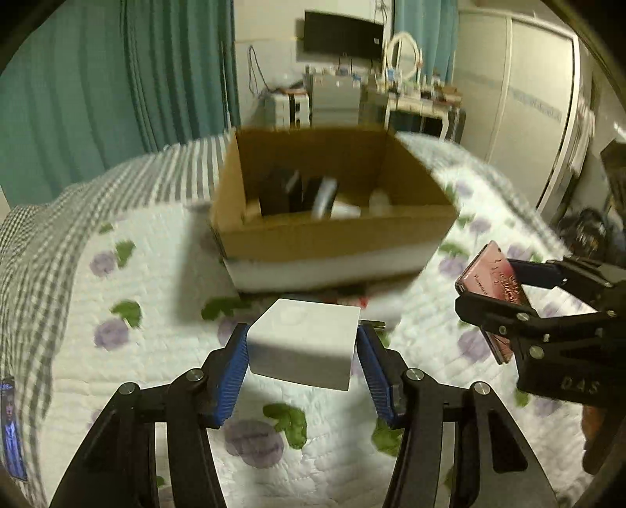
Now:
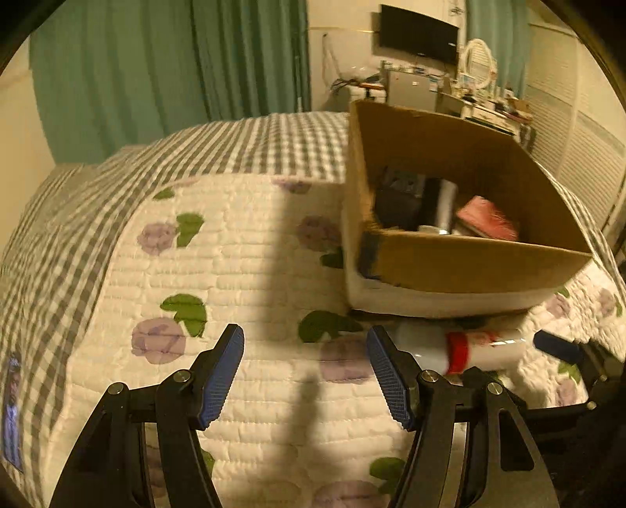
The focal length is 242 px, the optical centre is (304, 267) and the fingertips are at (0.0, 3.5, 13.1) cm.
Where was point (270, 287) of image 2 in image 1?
[181, 286]
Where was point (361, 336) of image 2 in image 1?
[249, 311]
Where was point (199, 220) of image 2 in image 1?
[131, 245]
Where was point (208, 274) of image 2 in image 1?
[139, 284]
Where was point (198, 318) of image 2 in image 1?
[135, 316]
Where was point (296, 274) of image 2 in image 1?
[199, 273]
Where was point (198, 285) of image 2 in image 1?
[134, 292]
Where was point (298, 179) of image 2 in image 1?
[202, 201]
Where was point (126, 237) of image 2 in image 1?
[81, 266]
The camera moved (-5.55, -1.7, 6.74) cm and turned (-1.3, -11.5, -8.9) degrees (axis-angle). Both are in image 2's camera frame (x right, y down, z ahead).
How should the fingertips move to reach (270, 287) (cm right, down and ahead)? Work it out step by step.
Match in image 1: (181, 286)
Lens distortion: too large to triangulate
Depth: about 18.1 cm
Right of the camera = (x - centre x) * depth / focal length = (270 - 304) * 18.1 / 242 = -2.5 cm
Down from the camera = (y - centre y) * depth / focal length = (287 - 267) * 18.1 / 242 = 1.5 cm
From the fingertips = (right, down, depth) - fingertips = (-2.5, 1.5, 18.1) - (0.0, 3.5, 13.1) = (-2.5, -2.0, 5.0) cm
Would closing now pinch that exact spot? no
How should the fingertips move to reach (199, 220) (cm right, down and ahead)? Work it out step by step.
Match in image 1: (131, 245)
Lens distortion: too large to triangulate
Depth: about 21.5 cm
Right of the camera: about -10.1 cm
Down from the camera: about -4.5 cm
From the fingertips = (right, down, depth) - fingertips = (-10.1, -4.5, 21.5) - (0.0, 3.5, 13.1) = (-10.1, -8.0, 8.4) cm
Would closing now pinch that exact spot? no
